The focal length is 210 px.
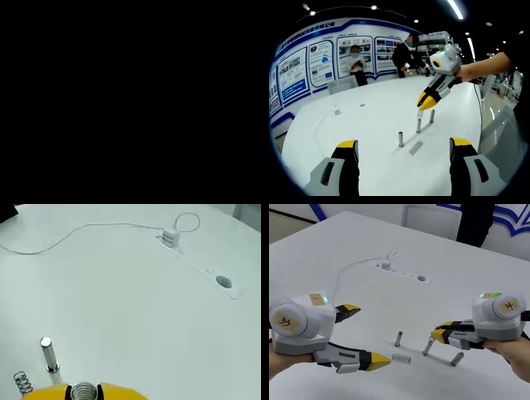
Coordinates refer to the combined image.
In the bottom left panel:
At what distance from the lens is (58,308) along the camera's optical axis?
0.300 meters

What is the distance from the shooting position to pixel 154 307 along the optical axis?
0.331 metres

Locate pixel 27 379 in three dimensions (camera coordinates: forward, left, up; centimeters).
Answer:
(20.2, 11.3, -9.3)

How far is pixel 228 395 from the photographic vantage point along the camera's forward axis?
0.232 m

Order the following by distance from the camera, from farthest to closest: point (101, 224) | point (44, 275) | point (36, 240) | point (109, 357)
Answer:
point (101, 224) → point (36, 240) → point (44, 275) → point (109, 357)

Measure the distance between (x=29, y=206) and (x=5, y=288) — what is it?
1.612ft

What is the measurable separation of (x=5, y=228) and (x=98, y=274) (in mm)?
359

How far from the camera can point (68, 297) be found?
1.048ft

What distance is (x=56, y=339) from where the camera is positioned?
26.0 cm

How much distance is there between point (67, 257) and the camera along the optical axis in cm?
40.4

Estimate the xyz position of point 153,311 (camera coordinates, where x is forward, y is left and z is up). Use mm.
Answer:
(326, -37, -15)

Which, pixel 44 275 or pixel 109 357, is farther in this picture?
pixel 44 275

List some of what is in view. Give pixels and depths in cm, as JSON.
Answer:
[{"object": "held spring", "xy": [85, 396], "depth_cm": 11.2}]

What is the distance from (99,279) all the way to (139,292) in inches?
2.99

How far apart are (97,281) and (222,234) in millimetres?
510

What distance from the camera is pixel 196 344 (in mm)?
288

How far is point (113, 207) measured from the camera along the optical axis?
67.3 centimetres

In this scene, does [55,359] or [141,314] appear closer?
[55,359]
